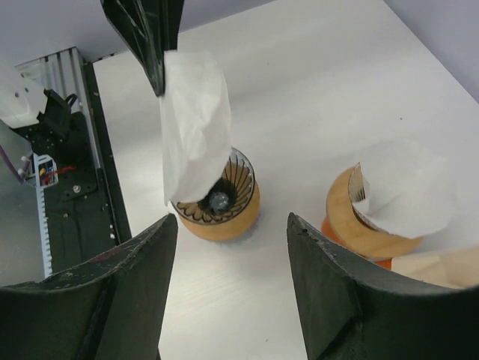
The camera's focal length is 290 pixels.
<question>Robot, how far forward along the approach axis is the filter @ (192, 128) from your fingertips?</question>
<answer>0.04m.</answer>
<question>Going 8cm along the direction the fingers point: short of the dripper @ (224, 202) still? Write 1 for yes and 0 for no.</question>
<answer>1</answer>
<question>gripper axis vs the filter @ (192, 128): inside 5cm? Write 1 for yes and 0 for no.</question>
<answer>1</answer>
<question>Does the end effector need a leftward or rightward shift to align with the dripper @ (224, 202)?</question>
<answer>Left.</answer>
